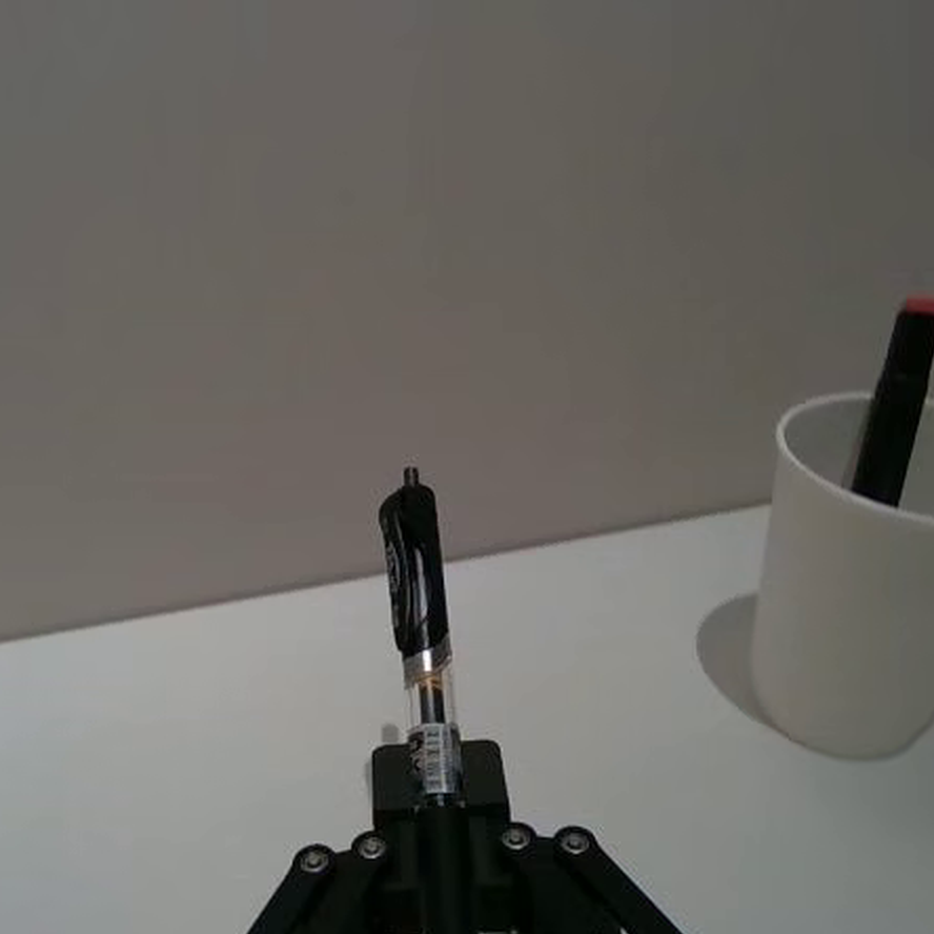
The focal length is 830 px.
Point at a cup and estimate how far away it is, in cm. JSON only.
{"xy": [880, 598], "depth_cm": 25.2}
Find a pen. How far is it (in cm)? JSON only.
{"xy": [880, 461], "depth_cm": 28.0}
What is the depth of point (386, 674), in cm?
32.7
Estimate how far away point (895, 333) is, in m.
0.285
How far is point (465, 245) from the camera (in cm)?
32.8
